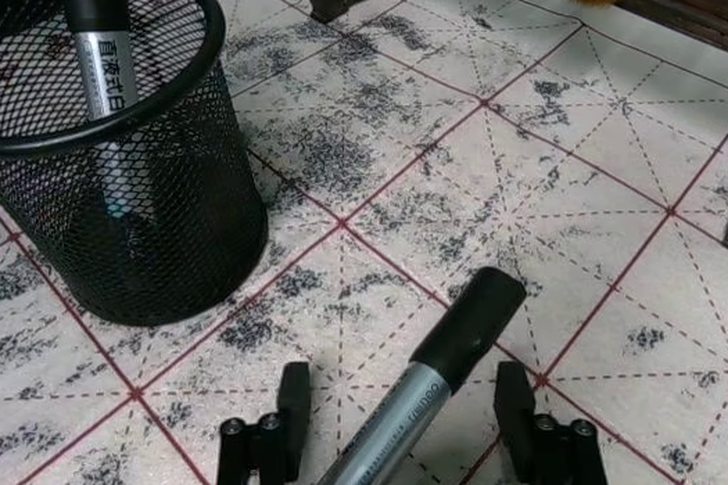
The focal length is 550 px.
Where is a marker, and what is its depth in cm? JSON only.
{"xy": [466, 333], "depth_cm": 18.3}
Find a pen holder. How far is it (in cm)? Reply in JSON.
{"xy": [157, 263], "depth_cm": 17.9}
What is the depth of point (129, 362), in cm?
19.6
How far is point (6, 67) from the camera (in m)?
0.19
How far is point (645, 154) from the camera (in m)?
0.26
